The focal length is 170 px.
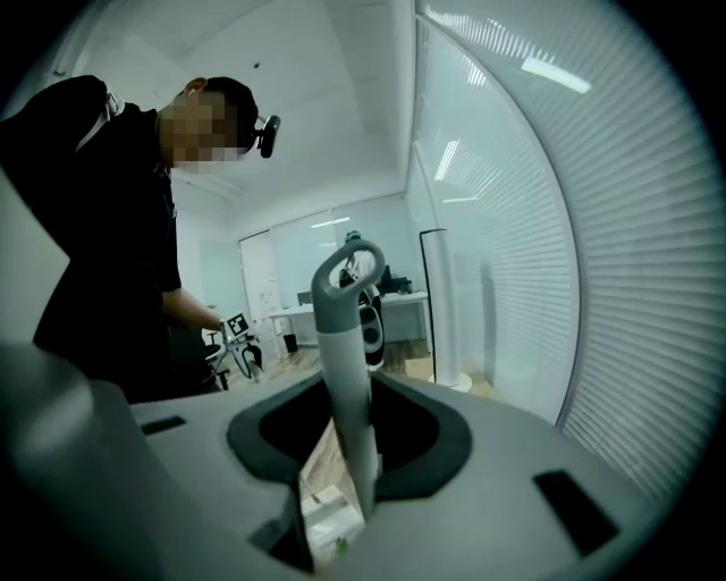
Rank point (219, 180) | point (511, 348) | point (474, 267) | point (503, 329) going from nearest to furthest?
point (511, 348)
point (503, 329)
point (474, 267)
point (219, 180)

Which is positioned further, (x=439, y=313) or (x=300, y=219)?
(x=300, y=219)

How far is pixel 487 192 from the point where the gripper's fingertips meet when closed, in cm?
85.3

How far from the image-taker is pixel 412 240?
2.347 m

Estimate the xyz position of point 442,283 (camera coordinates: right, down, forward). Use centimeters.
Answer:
(39.6, -3.0, 75.6)

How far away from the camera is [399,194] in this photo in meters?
2.310

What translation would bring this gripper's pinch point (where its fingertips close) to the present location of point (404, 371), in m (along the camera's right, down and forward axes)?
(0.489, 0.815, 1.570)

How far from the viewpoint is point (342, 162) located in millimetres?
2404

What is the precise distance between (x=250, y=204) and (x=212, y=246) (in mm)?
1056

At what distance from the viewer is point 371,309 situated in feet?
5.322

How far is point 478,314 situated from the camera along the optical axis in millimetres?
883

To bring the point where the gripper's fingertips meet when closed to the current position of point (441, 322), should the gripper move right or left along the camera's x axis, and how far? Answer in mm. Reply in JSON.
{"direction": "right", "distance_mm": 412}

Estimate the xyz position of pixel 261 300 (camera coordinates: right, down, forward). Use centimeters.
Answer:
(-184.5, 20.1, 299.8)

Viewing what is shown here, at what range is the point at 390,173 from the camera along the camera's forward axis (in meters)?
2.285

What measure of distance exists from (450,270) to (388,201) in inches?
79.56

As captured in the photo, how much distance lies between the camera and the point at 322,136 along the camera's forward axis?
7.037 feet

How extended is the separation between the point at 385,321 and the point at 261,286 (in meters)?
2.326

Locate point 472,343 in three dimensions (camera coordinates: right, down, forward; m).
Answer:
(0.744, 0.352, 0.975)

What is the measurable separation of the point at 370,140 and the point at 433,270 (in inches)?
109.60

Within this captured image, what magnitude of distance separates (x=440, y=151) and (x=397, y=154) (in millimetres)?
1501

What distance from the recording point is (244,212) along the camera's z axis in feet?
9.242

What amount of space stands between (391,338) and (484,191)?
227.7 cm

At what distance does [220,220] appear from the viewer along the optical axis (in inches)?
103.85

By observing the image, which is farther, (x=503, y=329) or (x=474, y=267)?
(x=474, y=267)

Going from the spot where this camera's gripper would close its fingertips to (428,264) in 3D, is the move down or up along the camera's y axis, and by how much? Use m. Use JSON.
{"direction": "up", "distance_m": 0.174}

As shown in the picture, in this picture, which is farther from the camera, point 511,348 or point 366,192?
point 366,192

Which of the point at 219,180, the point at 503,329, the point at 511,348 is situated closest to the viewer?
the point at 511,348
